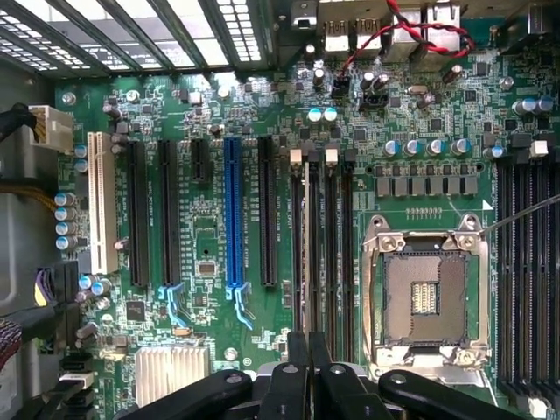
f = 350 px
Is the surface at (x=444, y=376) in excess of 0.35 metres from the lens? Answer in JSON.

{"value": false}

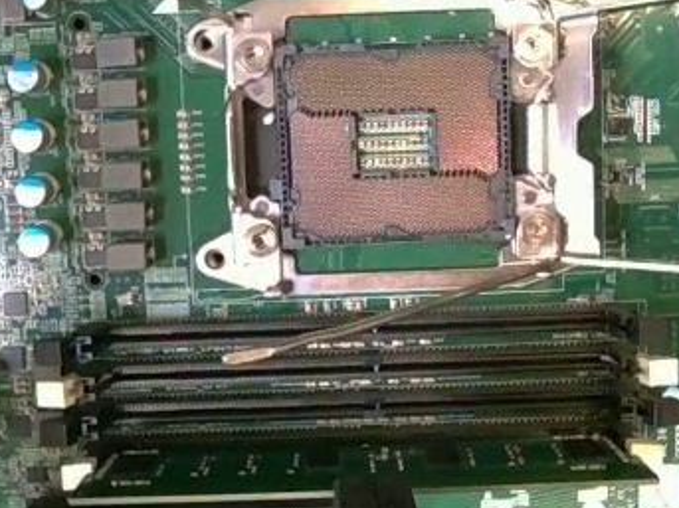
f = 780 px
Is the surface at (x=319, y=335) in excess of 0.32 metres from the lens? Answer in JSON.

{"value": false}

